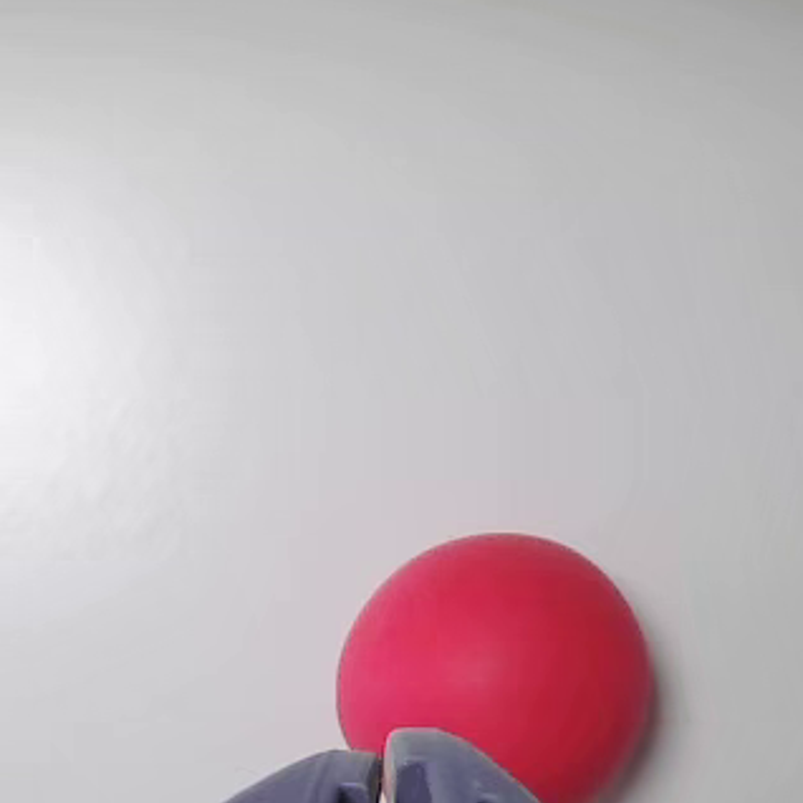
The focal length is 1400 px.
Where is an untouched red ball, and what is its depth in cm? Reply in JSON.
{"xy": [501, 640], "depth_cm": 25.2}
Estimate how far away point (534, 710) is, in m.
0.249
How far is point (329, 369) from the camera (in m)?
0.308
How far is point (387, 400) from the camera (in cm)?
30.7
